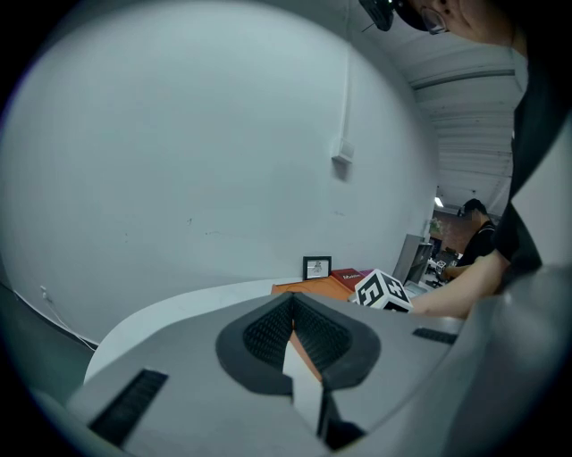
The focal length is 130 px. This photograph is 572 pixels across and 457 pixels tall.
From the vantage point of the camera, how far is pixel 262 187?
1.454 ft

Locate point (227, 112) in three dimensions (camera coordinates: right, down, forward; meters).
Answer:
(-0.192, -0.371, 0.334)

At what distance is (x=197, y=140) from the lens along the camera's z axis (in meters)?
0.33

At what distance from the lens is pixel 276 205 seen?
1.567 ft

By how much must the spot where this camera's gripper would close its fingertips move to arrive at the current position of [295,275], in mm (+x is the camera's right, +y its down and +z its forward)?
(28, 158, 474)

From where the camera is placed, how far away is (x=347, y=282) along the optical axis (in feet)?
1.79

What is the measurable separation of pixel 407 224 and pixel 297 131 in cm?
116.8

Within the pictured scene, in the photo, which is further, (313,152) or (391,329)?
(313,152)

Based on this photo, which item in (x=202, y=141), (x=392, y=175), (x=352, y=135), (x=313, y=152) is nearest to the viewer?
(x=202, y=141)

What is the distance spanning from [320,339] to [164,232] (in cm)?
50.5

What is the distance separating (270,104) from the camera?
37.2 cm

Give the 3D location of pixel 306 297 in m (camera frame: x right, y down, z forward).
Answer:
(0.015, 0.054, 0.098)

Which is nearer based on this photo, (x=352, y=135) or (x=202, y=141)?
(x=202, y=141)

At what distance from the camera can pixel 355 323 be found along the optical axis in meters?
0.06

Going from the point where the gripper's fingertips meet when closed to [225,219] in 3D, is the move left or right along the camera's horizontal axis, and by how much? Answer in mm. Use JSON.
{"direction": "left", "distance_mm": 210}

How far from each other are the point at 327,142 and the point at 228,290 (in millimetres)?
681

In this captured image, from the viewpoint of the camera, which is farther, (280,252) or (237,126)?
(280,252)

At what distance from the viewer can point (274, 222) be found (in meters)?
0.49

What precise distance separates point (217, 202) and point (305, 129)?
41.1cm

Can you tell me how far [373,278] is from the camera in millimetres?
200

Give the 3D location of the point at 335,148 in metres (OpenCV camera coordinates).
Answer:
(0.196, -0.325, 0.486)

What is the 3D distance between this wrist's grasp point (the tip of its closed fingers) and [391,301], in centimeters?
15.2

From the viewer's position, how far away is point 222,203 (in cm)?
40.5

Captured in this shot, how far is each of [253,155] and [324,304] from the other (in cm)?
45.4

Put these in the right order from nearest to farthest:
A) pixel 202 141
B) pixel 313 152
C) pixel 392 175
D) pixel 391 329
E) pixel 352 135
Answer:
pixel 391 329 → pixel 202 141 → pixel 313 152 → pixel 352 135 → pixel 392 175

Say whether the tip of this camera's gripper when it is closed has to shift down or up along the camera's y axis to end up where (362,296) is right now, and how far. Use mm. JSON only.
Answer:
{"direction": "down", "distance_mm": 65}

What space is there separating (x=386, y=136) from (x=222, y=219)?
0.99 meters
